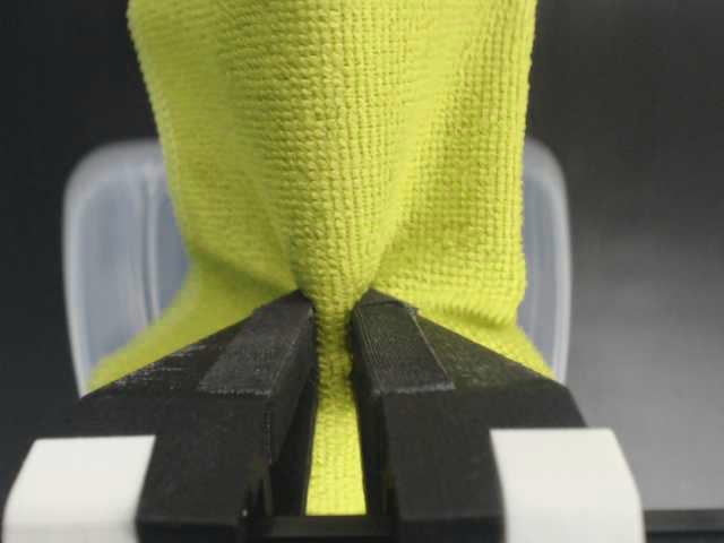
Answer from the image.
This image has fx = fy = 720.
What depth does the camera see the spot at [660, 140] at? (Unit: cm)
35.3 cm

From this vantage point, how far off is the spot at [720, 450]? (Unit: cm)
39.9 cm

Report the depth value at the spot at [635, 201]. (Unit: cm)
35.9 cm

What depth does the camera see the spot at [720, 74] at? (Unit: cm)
34.8 cm

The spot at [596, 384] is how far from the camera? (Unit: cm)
38.6 cm

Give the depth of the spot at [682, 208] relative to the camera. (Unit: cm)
36.0 cm

